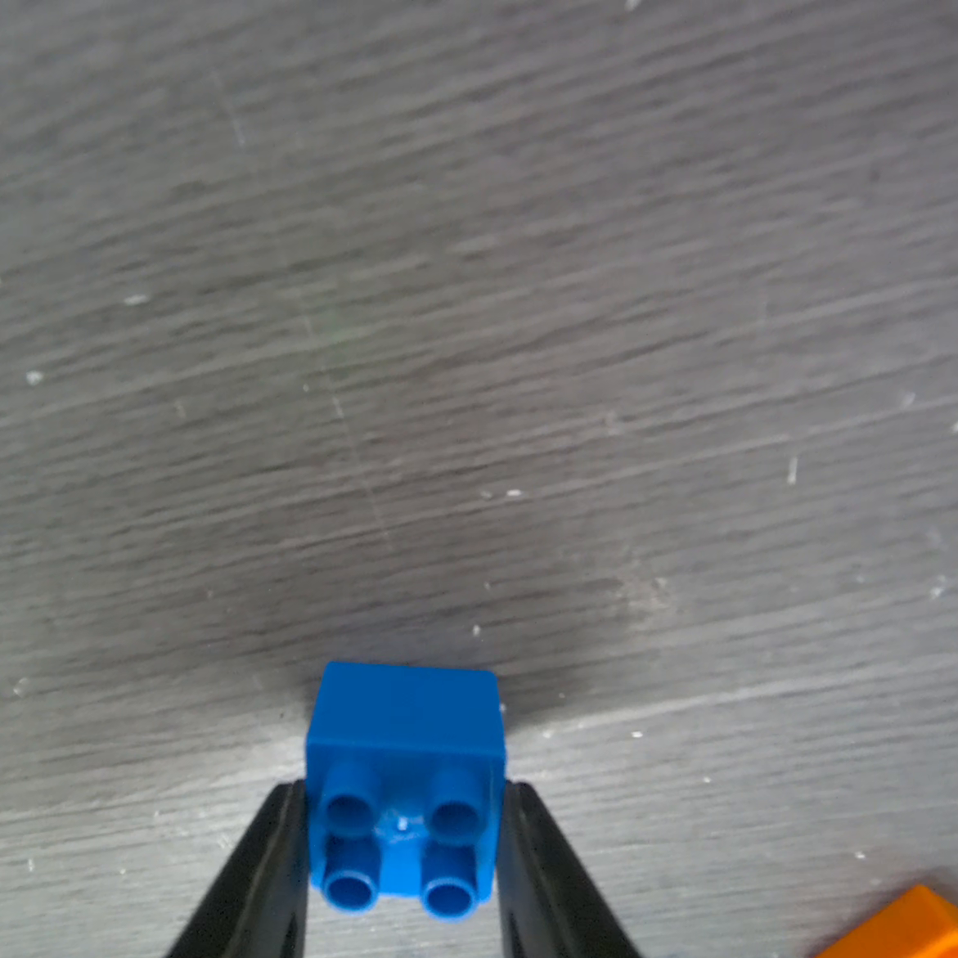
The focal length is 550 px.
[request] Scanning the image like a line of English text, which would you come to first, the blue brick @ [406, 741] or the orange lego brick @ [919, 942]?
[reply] the blue brick
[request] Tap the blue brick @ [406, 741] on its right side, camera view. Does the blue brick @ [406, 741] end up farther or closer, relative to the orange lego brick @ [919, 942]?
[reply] farther
